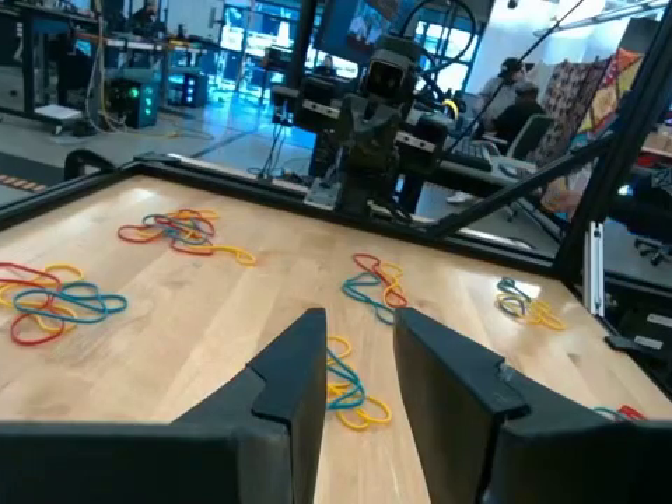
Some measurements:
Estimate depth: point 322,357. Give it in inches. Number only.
3.5

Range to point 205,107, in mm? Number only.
5188

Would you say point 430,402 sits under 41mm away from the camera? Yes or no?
No

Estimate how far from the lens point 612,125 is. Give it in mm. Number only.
679

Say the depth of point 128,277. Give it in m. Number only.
0.436

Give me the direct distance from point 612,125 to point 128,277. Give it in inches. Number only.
27.1

